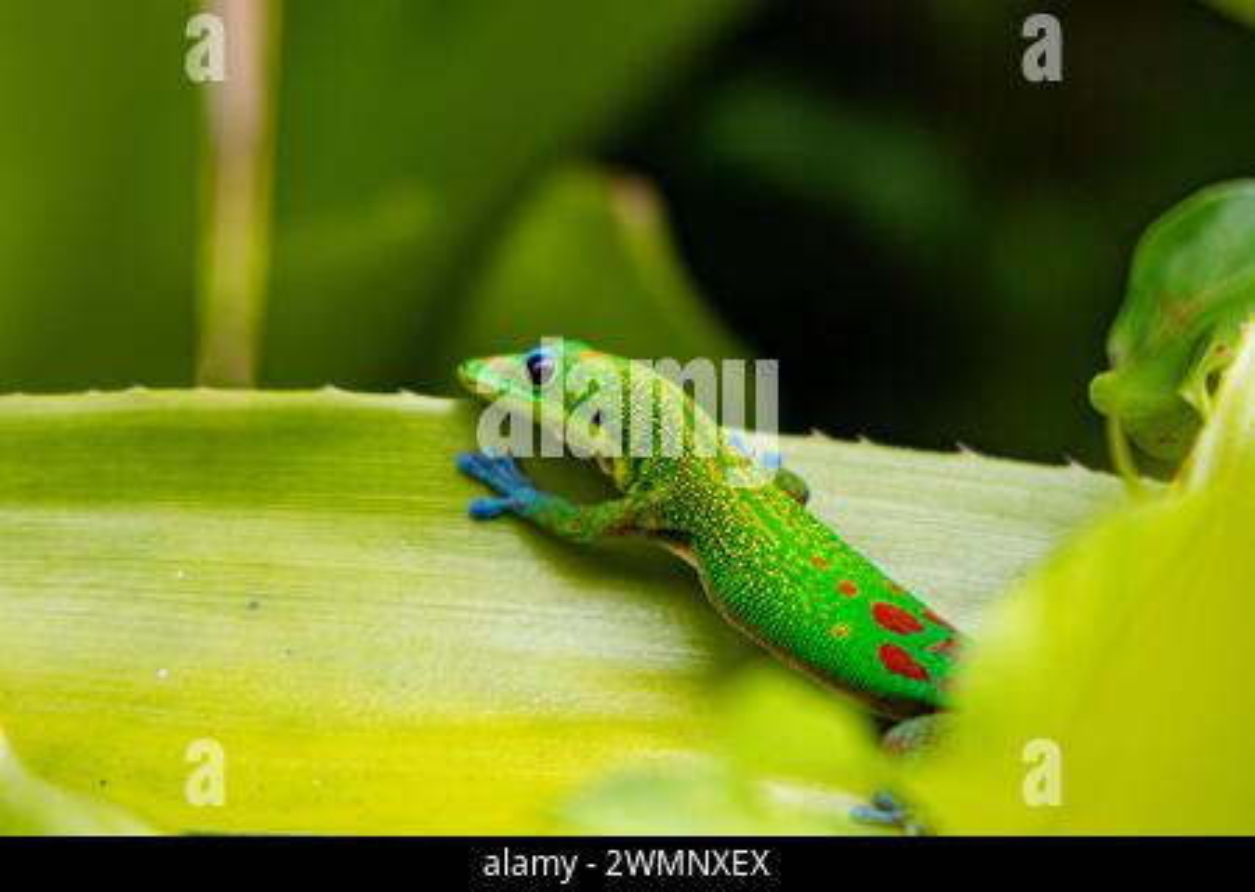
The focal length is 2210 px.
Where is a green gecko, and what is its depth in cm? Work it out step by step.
Location: (720, 531)
Endpoints: (481, 358), (944, 703)
Apparent size = √((944 − 481)² + (703 − 358)²) = 577 px
Actual size ≈ 5.2 cm
Distance = focal length × actual size / apparent size = 2210 × 5.2 / 577 = 19.9 cm
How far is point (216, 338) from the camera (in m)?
0.206
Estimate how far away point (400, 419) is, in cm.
19.1
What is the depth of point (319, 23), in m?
0.217
